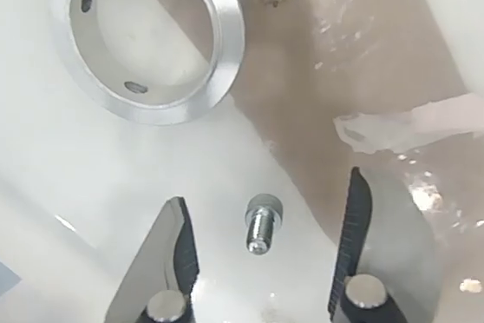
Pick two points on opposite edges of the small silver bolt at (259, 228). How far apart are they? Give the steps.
Real size: about 2.1 cm
Edge pixels: (253, 253), (269, 195)
Size in the image = sqrt((269 - 253)^2 + (253 - 195)^2) = 60 px
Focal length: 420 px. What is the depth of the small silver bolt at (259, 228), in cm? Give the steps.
Distance from the camera = focal length * real size / size in the image = 420 * 2.1 / 60 = 14.7 cm
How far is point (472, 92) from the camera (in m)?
0.121
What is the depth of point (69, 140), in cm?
13.8
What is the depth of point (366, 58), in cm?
11.8
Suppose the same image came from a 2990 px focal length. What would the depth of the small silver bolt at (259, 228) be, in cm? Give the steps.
Distance from the camera = focal length * real size / size in the image = 2990 * 2.1 / 60 = 104.7 cm
